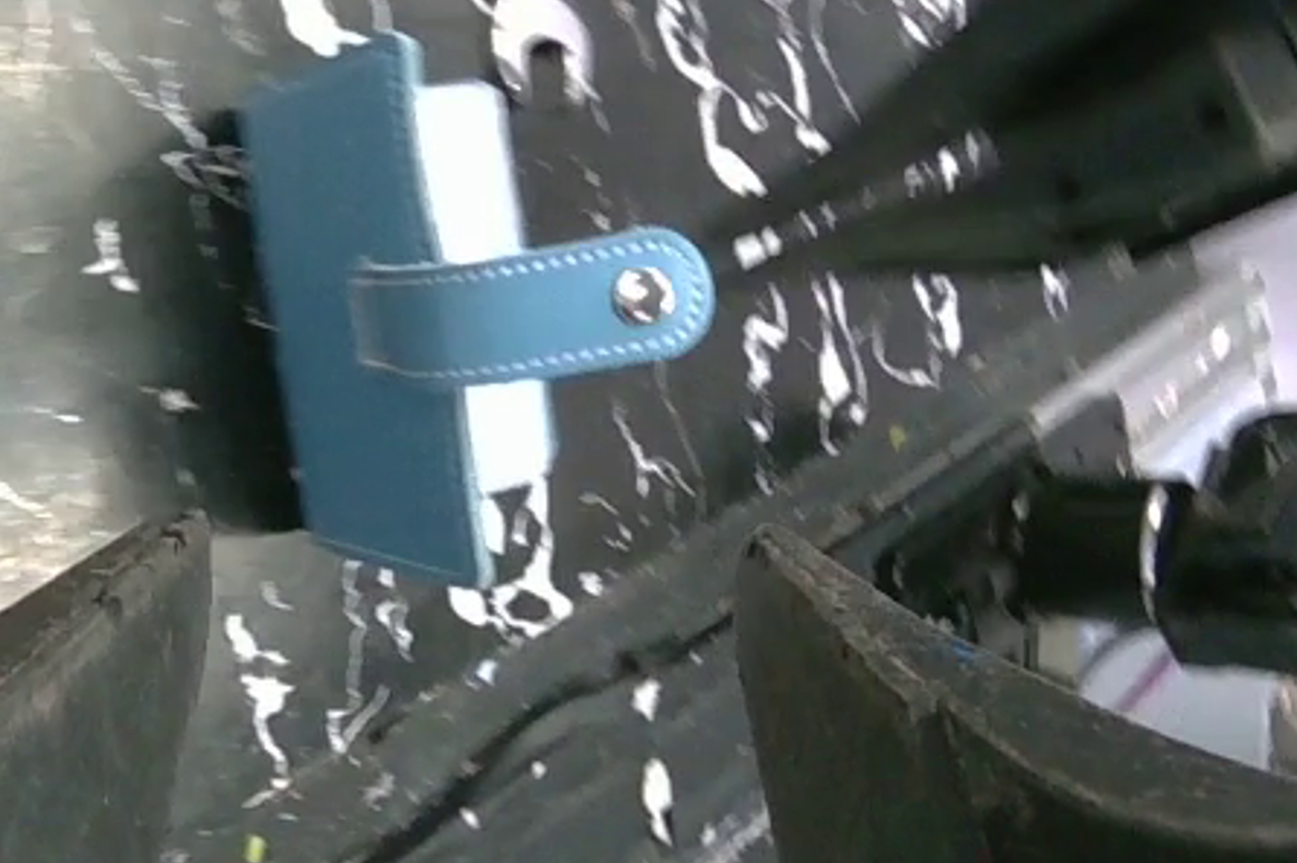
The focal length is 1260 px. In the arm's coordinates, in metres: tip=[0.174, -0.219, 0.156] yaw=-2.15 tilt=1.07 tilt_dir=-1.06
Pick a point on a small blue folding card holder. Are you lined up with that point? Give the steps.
Small blue folding card holder: pixel (428, 318)
Going straight down, the gripper lands at: (17, 489)
Error right in the image ≈ 0.042 m
Error up in the image ≈ 0.032 m
Image right, in the arm's axes = (cos(yaw), sin(yaw)) = (cos(-2.15), sin(-2.15)) = (-0.547, -0.837)
Image up, in the arm's axes = (-sin(yaw), cos(yaw)) = (0.837, -0.547)
Move = error right * image right + error up * image up = 0.042 * (-0.547, -0.837) + 0.032 * (0.837, -0.547) = (0.004, -0.053) m
New position = tip + move = (0.174, -0.219) + (0.004, -0.053) = (0.178, -0.272) m
Length of the move = sqrt(0.004^2 + (-0.053)^2) = 0.053 m
Lined up (within 0.02 m)? 0.053 >= 0.02, so no
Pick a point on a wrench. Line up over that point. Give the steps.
Wrench: pixel (539, 27)
Going straight down, the gripper lands at: (17, 489)
Error right in the image ≈ 0.141 m
Error up in the image ≈ 0.124 m
Image right, in the arm's axes = (cos(yaw), sin(yaw)) = (cos(-2.15), sin(-2.15)) = (-0.547, -0.837)
Image up, in the arm's axes = (-sin(yaw), cos(yaw)) = (0.837, -0.547)
Move = error right * image right + error up * image up = 0.141 * (-0.547, -0.837) + 0.124 * (0.837, -0.547) = (0.027, -0.186) m
New position = tip + move = (0.174, -0.219) + (0.027, -0.186) = (0.201, -0.405) m
Length of the move = sqrt(0.027^2 + (-0.186)^2) = 0.188 m
Lined up before the move (within 0.02 m)? 0.188 >= 0.02, so no
